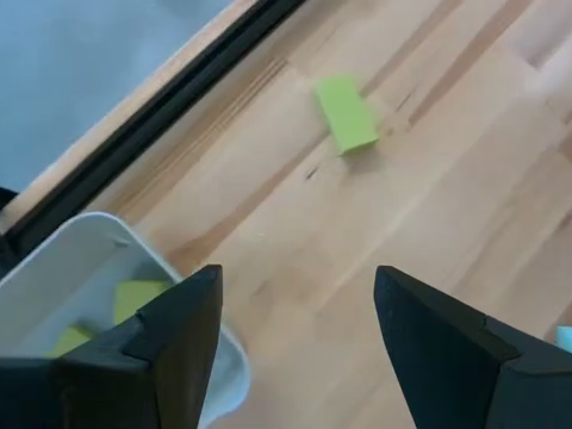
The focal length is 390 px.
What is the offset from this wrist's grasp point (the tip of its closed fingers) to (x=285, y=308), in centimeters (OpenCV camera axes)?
(-0.6, 4.9, 17.5)

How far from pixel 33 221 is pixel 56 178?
3.6 centimetres

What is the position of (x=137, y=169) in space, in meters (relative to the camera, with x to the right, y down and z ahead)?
(-0.117, -0.035, 0.299)

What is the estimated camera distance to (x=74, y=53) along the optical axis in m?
1.215

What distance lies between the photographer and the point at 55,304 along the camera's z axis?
270 mm

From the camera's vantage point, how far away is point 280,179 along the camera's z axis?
0.991 ft

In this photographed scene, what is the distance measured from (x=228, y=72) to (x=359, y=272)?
192mm

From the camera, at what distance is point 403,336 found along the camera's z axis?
0.091 metres

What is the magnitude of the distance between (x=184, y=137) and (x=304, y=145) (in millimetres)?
96

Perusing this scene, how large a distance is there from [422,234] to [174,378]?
0.267 meters

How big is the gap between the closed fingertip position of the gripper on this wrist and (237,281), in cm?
18.4

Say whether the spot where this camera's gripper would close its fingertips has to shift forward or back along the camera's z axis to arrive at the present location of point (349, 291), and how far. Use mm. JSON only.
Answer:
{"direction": "forward", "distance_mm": 180}

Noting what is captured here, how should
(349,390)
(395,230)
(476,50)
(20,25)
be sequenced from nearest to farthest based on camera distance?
1. (349,390)
2. (395,230)
3. (476,50)
4. (20,25)

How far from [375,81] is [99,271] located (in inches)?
10.41

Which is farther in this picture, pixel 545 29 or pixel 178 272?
pixel 545 29

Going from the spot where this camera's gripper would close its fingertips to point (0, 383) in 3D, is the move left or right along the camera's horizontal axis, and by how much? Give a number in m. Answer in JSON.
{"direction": "left", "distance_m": 0.031}

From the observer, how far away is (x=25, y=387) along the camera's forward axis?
3.3 cm

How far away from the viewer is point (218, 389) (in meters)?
0.269

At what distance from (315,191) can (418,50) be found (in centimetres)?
15.1

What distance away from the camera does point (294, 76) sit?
0.319 m

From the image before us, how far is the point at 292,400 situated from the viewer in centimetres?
27.4

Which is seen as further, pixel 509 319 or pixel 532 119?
pixel 532 119

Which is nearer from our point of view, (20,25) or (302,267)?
(302,267)

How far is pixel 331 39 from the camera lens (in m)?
0.326

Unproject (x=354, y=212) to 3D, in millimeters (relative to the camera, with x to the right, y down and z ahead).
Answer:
(52, -1, 300)

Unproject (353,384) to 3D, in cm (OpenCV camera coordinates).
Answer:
(4.8, 12.2, 27.8)

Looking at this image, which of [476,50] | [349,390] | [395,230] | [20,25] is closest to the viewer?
[349,390]
